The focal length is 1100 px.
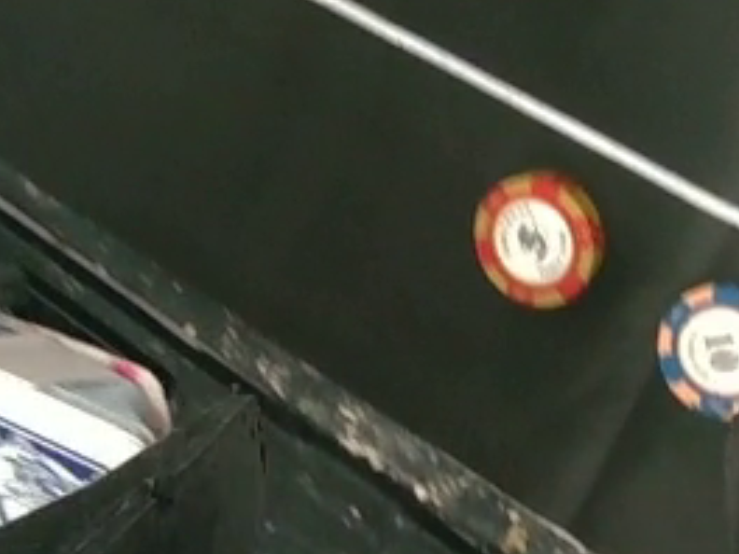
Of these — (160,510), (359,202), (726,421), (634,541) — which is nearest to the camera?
(160,510)

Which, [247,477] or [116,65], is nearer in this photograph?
[247,477]

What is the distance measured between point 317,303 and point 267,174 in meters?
0.050

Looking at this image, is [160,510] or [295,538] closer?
[160,510]

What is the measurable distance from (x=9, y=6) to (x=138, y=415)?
1.169 ft

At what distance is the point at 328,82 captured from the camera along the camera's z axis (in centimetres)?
38.1

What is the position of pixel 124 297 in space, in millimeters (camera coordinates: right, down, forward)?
(-99, 9, 466)

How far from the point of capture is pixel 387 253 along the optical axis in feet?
1.268

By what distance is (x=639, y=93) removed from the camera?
32.1cm

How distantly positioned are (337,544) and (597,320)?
158 millimetres

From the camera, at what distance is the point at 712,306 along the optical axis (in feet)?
1.036

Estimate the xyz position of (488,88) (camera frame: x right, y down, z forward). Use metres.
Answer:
(0.038, -0.060, 0.348)

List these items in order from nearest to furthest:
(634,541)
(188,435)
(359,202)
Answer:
1. (188,435)
2. (634,541)
3. (359,202)

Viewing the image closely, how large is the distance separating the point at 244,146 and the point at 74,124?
0.280 feet

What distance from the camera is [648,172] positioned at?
326 millimetres

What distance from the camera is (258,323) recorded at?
42.9 centimetres

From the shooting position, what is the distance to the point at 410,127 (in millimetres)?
368

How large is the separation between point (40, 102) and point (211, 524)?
367 mm

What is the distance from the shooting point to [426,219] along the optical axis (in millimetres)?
374

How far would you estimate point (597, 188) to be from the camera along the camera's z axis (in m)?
0.337

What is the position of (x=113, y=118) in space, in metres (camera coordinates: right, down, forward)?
(-0.098, -0.061, 0.440)

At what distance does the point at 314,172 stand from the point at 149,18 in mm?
88
